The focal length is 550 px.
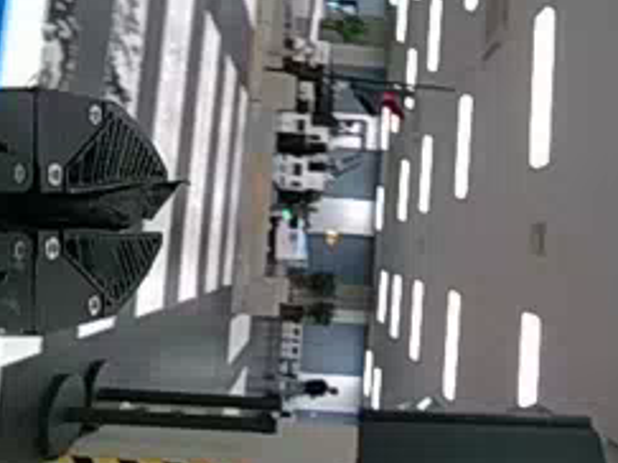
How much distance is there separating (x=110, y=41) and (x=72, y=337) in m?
1.29

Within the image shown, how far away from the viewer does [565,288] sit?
360.3 centimetres

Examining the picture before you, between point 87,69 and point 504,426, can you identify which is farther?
point 87,69

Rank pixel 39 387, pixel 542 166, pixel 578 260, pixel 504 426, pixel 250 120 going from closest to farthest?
pixel 504 426, pixel 39 387, pixel 578 260, pixel 542 166, pixel 250 120

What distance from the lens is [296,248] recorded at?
805.6cm

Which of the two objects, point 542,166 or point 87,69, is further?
point 542,166

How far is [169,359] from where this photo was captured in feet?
12.31

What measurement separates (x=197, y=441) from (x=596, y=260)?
2457 millimetres

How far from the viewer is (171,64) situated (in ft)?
10.95

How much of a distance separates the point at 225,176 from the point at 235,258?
115.9cm

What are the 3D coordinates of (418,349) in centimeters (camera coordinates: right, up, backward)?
(157.9, -169.9, -792.0)

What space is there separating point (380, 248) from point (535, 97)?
4.29 meters

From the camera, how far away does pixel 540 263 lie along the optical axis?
158.49 inches

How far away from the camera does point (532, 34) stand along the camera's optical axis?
14.445 feet

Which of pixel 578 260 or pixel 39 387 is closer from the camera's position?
pixel 39 387

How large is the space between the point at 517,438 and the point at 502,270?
3483mm

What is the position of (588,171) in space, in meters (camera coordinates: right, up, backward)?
(1.762, 0.377, -3.366)

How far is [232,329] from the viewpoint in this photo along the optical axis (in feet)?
20.08

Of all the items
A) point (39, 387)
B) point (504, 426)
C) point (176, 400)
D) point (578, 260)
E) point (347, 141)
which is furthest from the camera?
point (347, 141)

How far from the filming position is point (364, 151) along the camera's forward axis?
8.30 metres

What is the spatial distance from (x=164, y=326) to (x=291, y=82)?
373.4 cm

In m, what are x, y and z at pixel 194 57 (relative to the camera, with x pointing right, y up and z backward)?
(-0.806, 1.236, -3.884)

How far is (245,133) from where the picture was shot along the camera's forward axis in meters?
6.31
